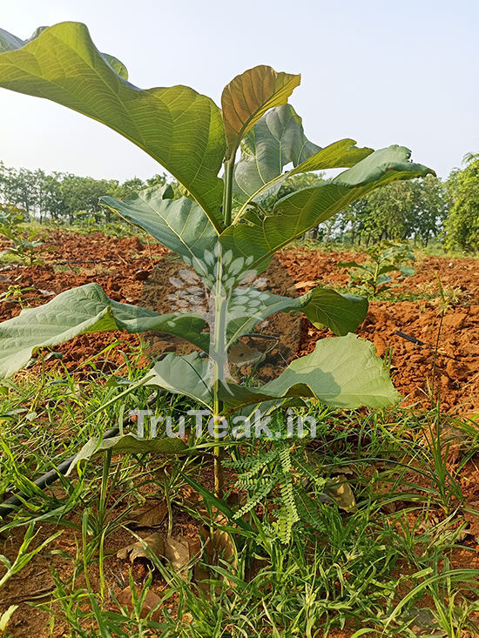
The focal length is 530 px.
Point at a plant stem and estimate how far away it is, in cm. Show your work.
Position in the image: (228, 191)
Edge pixels: (226, 226), (231, 157)
Apparent size = sqrt((231 - 226)**2 + (226 - 157)**2) = 69 px
Actual size ~ 12.4 cm
Distance = focal length * actual size / apparent size = 530 * 12.4 / 69 = 95.2 cm
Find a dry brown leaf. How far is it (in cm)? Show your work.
Position in the image: (140, 549)
Edge pixels: (117, 555), (164, 542)
Apparent size = sqrt((164 - 117)**2 + (555 - 542)**2) = 49 px
Actual size ~ 9.2 cm
Distance = focal length * actual size / apparent size = 530 * 9.2 / 49 = 99.5 cm
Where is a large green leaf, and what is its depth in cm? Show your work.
Position in the image: (317, 204)
Edge pixels: (225, 249), (409, 155)
Apparent size = sqrt((409 - 225)**2 + (249 - 155)**2) = 207 px
Actual size ~ 33.3 cm
Distance = focal length * actual size / apparent size = 530 * 33.3 / 207 = 85.3 cm
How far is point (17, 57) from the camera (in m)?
0.715
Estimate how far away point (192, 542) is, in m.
1.031
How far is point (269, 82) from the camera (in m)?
0.802
